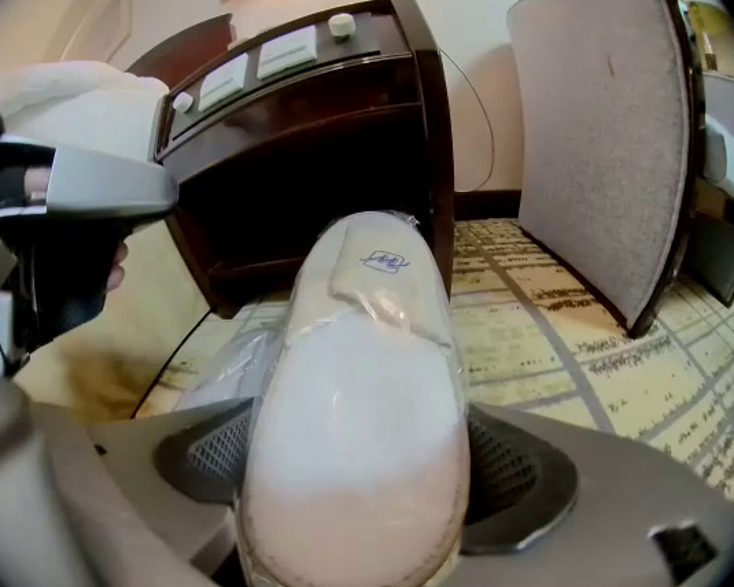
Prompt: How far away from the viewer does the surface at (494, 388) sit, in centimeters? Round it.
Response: 22 cm.

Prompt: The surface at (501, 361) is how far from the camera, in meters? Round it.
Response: 0.24 m.

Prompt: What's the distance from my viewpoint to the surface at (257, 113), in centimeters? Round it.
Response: 21 cm.

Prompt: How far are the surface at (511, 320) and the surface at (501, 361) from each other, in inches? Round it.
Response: 4 in.

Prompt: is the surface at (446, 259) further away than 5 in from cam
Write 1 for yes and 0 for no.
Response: 1

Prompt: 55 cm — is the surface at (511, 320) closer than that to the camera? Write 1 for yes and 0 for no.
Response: 1

